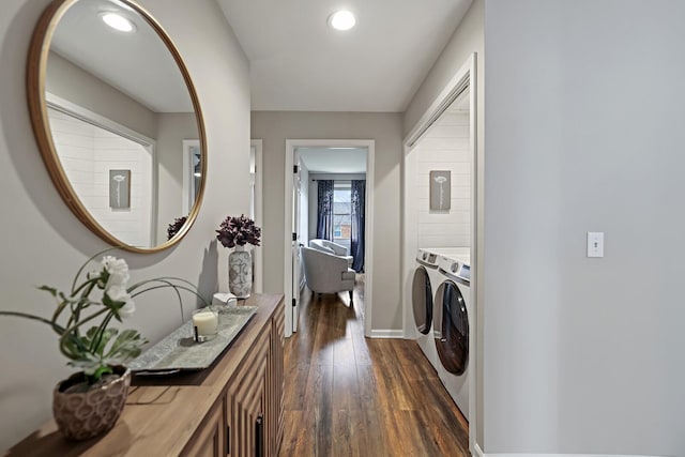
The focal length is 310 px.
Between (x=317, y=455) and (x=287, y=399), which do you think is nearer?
(x=317, y=455)

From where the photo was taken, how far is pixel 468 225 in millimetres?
3289

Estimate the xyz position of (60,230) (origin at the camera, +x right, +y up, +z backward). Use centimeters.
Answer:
(-66, -1, -72)

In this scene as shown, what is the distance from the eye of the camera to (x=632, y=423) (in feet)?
5.10

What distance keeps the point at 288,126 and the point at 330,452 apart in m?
2.93

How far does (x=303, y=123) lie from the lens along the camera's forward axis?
3.38 metres

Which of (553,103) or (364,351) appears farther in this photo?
(364,351)

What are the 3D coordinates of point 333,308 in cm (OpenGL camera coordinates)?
(-13, -117, -448)

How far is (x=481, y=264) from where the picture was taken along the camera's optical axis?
1589 mm

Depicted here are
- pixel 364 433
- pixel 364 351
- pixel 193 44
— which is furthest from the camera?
pixel 364 351

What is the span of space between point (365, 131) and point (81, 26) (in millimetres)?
2809

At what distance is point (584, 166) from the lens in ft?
5.13

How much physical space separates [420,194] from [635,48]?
1927 mm

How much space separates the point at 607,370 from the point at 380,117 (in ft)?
9.30

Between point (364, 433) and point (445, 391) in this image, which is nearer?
point (364, 433)

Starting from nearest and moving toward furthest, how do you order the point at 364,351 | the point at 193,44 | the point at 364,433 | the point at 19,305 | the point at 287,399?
the point at 19,305 < the point at 193,44 < the point at 364,433 < the point at 287,399 < the point at 364,351

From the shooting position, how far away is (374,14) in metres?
1.81

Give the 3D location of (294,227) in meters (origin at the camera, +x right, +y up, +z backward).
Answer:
(-0.54, 0.01, -3.51)

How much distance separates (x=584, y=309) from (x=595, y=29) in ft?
4.68

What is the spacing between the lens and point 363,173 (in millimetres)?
7590

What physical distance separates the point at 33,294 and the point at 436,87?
244 cm

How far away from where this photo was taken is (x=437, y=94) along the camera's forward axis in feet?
7.38

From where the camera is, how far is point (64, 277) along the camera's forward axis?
0.73m
